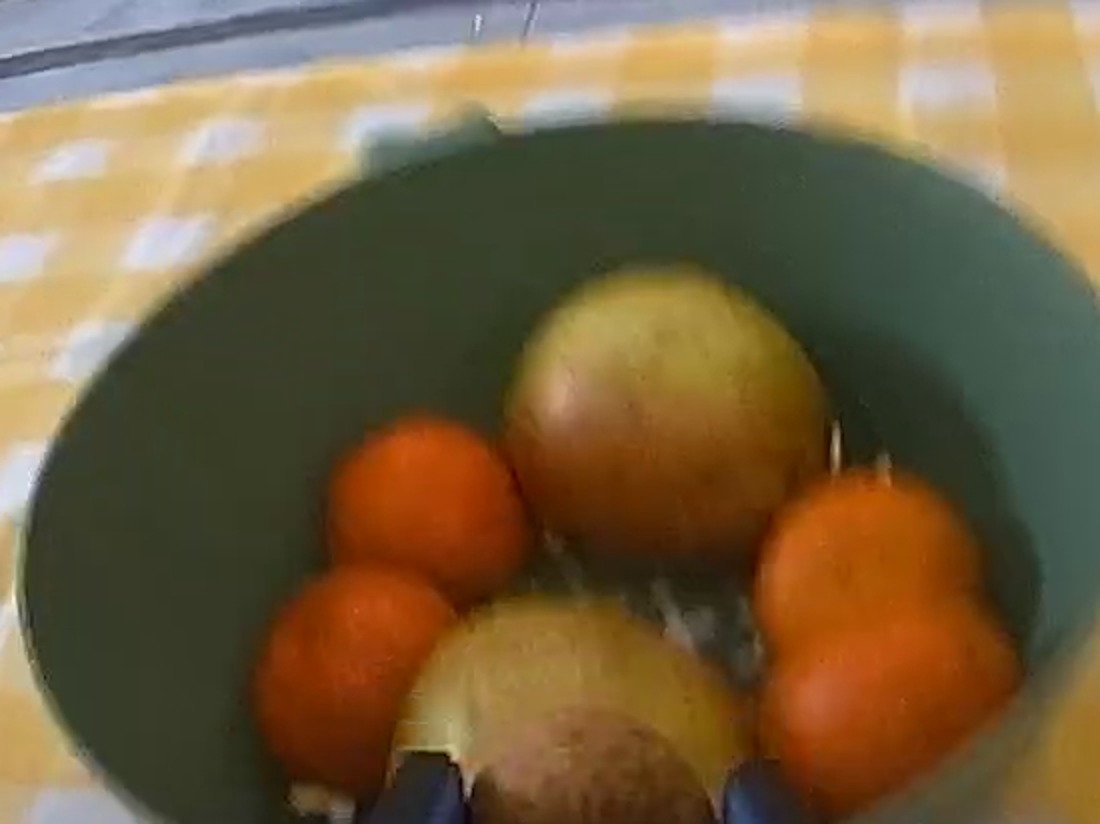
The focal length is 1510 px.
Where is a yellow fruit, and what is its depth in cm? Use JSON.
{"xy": [671, 415], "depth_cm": 29.7}
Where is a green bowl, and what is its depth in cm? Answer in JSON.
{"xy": [971, 361], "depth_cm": 29.9}
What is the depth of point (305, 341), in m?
0.326
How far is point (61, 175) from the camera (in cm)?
53.0
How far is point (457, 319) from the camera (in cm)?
33.9
